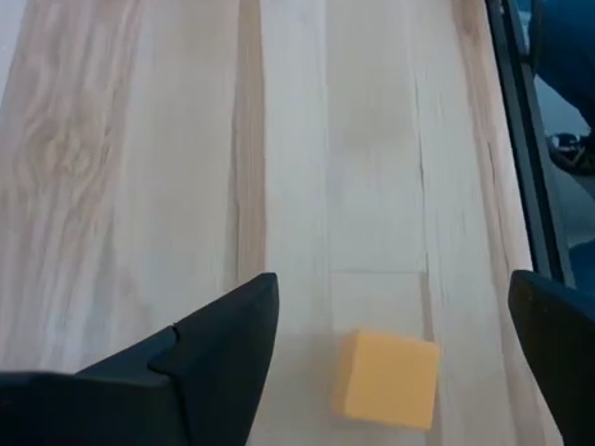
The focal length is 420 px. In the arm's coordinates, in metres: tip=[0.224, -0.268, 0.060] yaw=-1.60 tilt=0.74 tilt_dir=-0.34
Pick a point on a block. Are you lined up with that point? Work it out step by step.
Block: pixel (387, 368)
Spot straight below the gripper: (337, 319)
Gap right in the image ≈ 0.011 m
Gap up in the image ≈ -0.020 m
Image right, in the arm's axes = (cos(yaw), sin(yaw)) = (cos(-1.60), sin(-1.60)) = (-0.029, -1.000)
Image up, in the arm's axes = (-sin(yaw), cos(yaw)) = (1.000, -0.029)
Move = gap right × image right + gap up × image up = 0.011 × (-0.029, -1.000) + (-0.020) × (1.000, -0.029) = (-0.020, -0.010) m
Target = tip + move = (0.224, -0.268) + (-0.020, -0.010) = (0.204, -0.278) m
Distance to move = √((-0.020)² + (-0.010)²) = 0.022 m
Lined up (within 0.02 m)? 0.022 ≥ 0.02, so no
